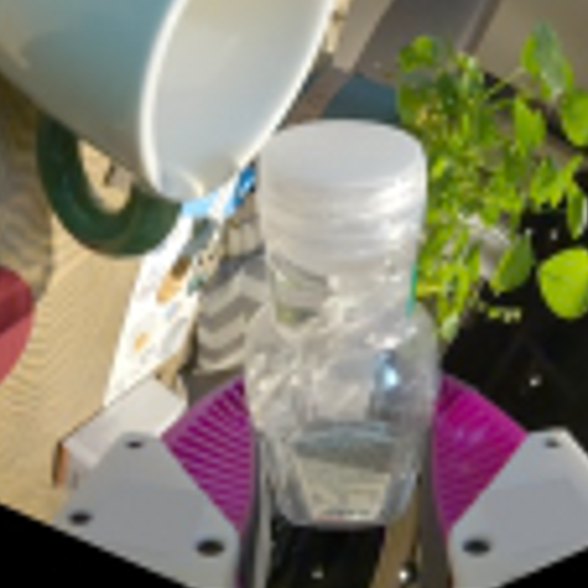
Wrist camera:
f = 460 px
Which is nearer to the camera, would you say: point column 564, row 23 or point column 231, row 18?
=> Point column 231, row 18
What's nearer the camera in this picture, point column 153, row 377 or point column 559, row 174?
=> Point column 559, row 174
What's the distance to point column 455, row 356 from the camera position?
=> 593.3 cm
